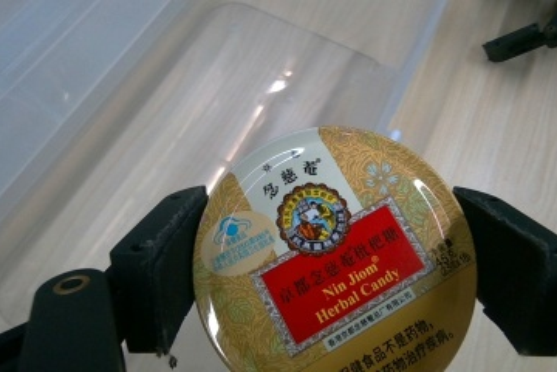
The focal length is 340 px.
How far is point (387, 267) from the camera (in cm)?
7.8
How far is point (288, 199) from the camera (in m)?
0.079
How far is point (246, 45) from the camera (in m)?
0.295
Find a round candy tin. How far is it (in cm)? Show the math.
Position in the image: (336, 261)
Endpoints: (195, 249), (472, 249)
Size in the image = 472 - 195 = 277 px
True size: about 6.6 cm
Depth = focal length * true size / size in the image = 340 * 6.6 / 277 = 8.1 cm
